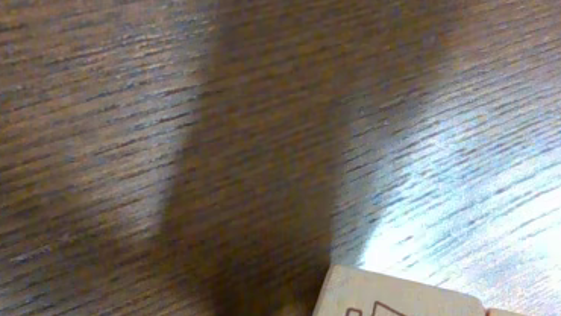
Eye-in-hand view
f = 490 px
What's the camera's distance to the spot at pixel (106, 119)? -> 2.5 inches
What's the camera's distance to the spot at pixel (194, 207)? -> 3.1 inches
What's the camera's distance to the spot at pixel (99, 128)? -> 2.5 inches
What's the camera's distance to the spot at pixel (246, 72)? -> 2.8 inches
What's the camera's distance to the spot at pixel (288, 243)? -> 3.6 inches
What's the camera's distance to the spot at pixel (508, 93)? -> 4.2 inches
